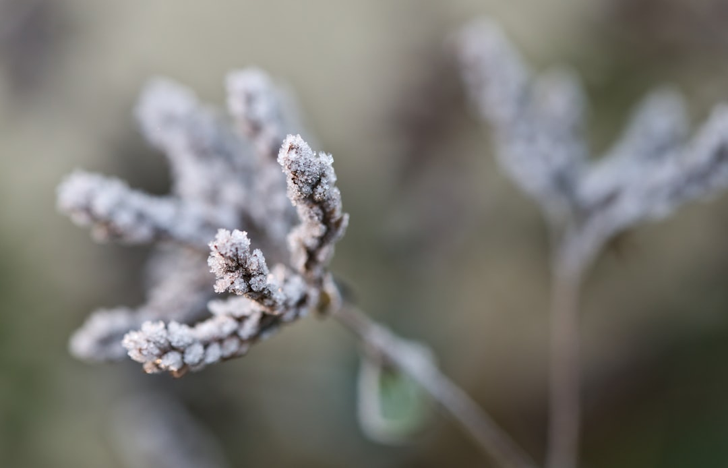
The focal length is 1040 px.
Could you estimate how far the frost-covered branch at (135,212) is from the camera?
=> 11.3 cm from the camera.
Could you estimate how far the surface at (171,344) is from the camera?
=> 9.8 cm from the camera.
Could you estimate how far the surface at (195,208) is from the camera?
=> 11.8 cm from the camera.
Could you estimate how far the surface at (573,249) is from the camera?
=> 14.6 cm from the camera.
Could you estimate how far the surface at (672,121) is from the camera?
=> 14.4 cm from the camera.
